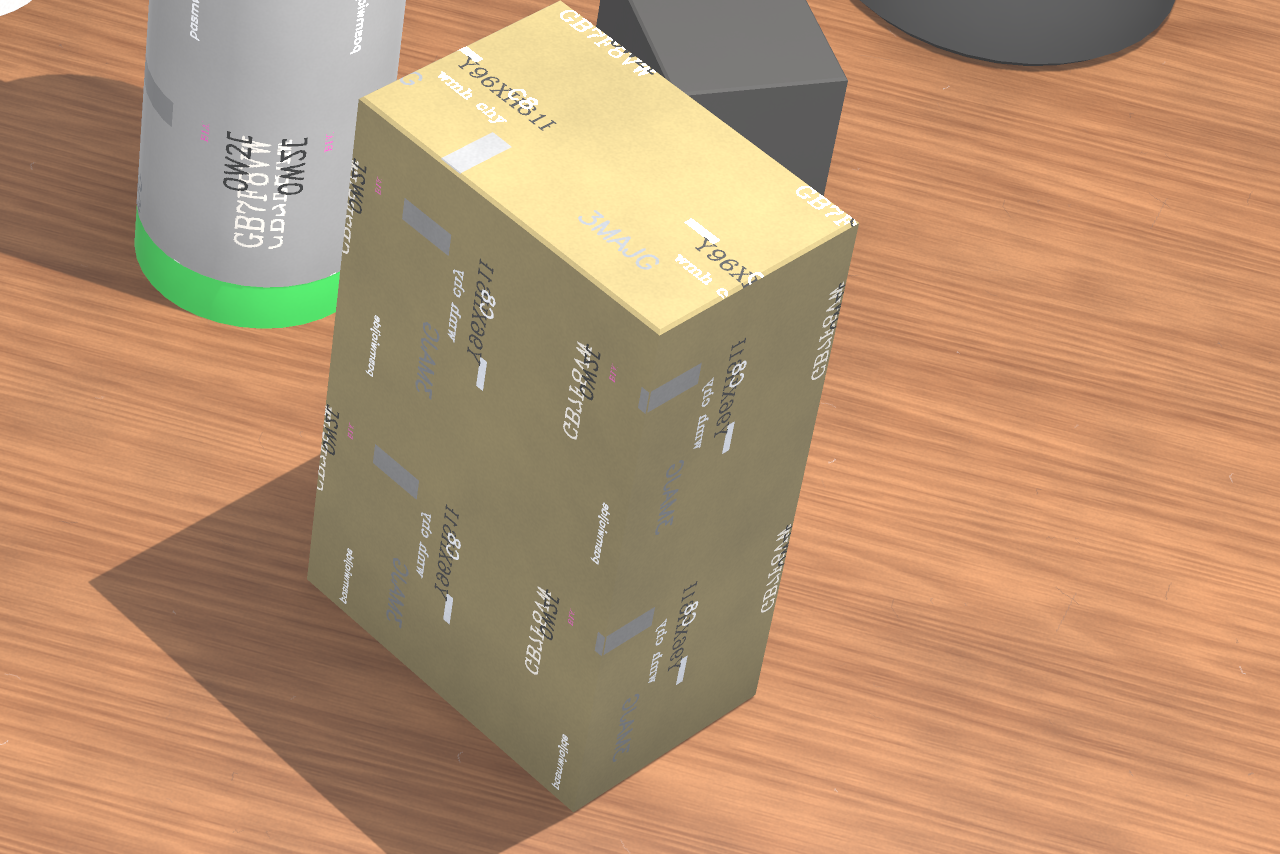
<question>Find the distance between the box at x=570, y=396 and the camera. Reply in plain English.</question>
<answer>Roughly 92.5 cm.</answer>
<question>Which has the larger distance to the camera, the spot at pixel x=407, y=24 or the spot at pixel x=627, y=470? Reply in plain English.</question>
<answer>the spot at pixel x=407, y=24</answer>
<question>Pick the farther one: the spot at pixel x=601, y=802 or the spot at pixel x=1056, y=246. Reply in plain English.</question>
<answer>Looks like the spot at pixel x=1056, y=246.</answer>
